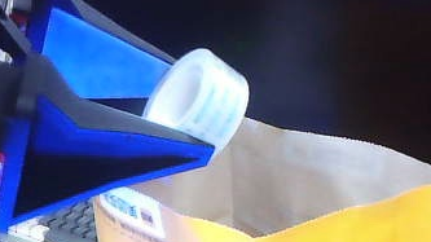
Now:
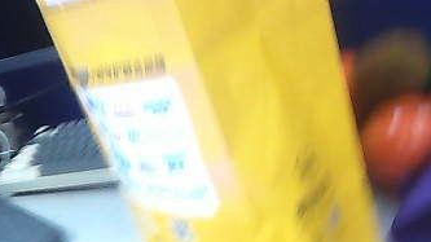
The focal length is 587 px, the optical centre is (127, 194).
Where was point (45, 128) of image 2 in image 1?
hidden
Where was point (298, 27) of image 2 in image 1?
out of view
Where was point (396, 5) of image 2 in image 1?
out of view
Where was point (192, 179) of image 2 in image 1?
out of view
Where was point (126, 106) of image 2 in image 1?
out of view
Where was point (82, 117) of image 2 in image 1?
hidden
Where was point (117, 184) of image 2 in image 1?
out of view
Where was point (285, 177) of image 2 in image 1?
out of view
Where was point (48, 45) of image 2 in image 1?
hidden
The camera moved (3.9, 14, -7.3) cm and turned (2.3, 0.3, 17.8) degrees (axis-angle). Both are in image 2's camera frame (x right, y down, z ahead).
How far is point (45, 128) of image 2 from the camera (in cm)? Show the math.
Same point in image 1: hidden, so can't triangulate
Depth by eye ≈ 88.7 cm
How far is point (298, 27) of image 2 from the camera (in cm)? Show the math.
Same point in image 1: out of view, so can't triangulate
Depth by eye ≈ 33.4 cm
